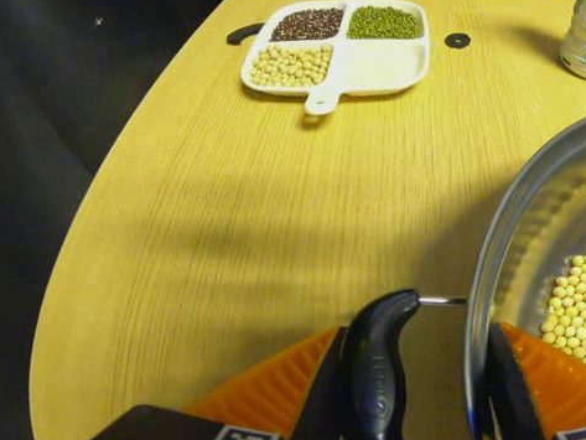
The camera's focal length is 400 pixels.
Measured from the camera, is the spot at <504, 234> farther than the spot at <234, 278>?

nope

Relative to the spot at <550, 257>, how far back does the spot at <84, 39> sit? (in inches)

13.4 in

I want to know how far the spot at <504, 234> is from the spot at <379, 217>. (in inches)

3.8 in

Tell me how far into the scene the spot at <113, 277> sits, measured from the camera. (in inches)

9.4 in

